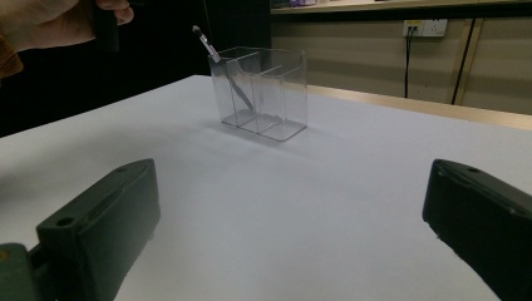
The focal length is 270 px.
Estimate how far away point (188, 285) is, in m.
0.185
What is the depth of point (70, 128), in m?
0.466
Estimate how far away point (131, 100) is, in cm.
57.0
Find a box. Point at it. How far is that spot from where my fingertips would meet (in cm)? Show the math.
Where the fingertips would meet: at (287, 165), depth ≈ 11.2 cm
Box: at (276, 94), depth ≈ 31.5 cm
Forward = object depth − fingertip depth = 31.5 − 11.2 = 20.3 cm
Right of the fingertips ≈ 0.4 cm
Down from the fingertips ≈ -7.0 cm
Total distance = √(forward² + right² + down²) = √(20.3² + 0.4² + (-7.0)²) = 21.5 cm
